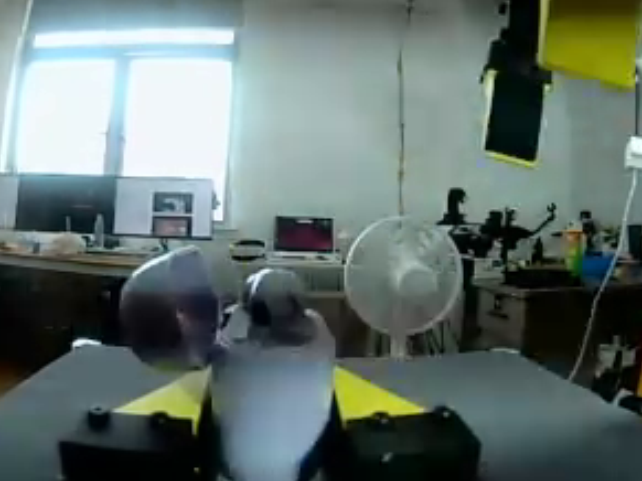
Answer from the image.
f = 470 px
Question: Compute the norm of the vector from the spot at pixel (508,446) to the spot at pixel (442,124). Use feet.
Answer: 9.1

Question: Estimate, in the real 3D scene, the distance from the spot at pixel (506,462) to the spot at pixel (195,168). Use feet.
Answer: 9.1

Question: Depth check: is the spot at pixel (195,168) in front of the spot at pixel (506,462) from the camera's point of view? (Y/N)
Answer: N.

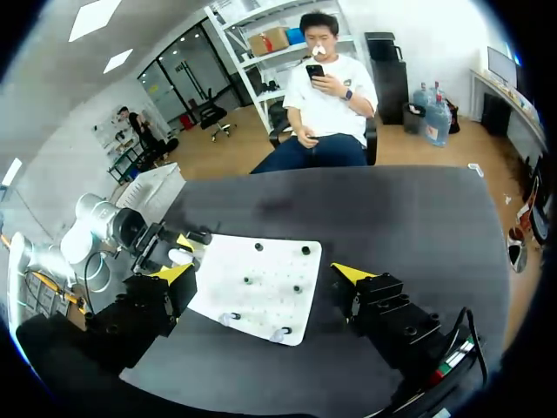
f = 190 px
Question: Compute the norm of the vector from the spot at pixel (144,148) to the spot at pixel (198,171). Use feet.
Answer: 6.3

Question: Estimate, in the real 3D scene, the distance from the spot at pixel (353,115) to the spot at pixel (167,278). Use feet.
Answer: 3.3

Question: Depth check: is the spot at pixel (144,148) in front of the spot at pixel (167,278) from the camera's point of view? (Y/N)
Answer: N.

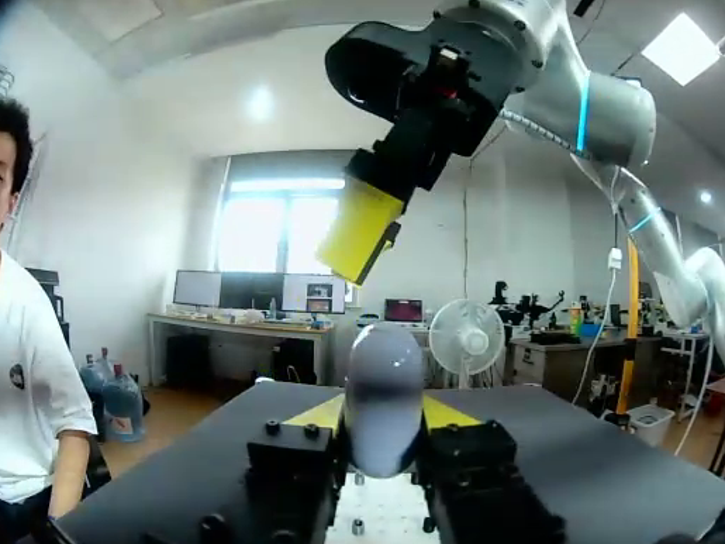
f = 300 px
Question: Compute the norm of the vector from the spot at pixel (151,238) to the spot at pixel (534,182). Use feet.
Answer: 13.2

Question: Estimate, in the real 3D scene, the distance from the spot at pixel (424,276) to the spot at pixel (345,323). Use feet.
Answer: 2.9

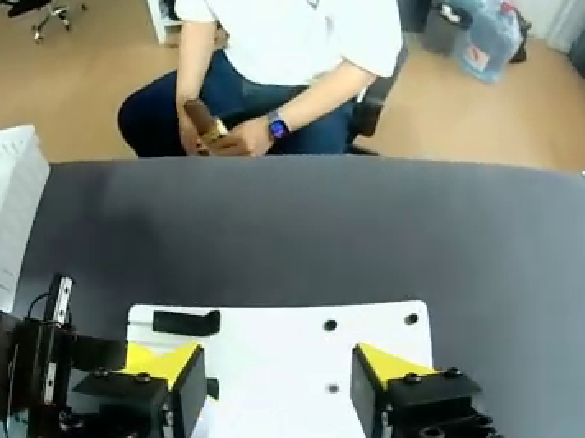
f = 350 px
Question: Compute the norm of the vector from the spot at pixel (319,338) to the spot at pixel (0,289). Use feet.
Answer: 1.2

Question: Estimate, in the real 3D scene, the distance from the spot at pixel (388,281) to the spot at pixel (479,230). Use feet.
Answer: 0.4

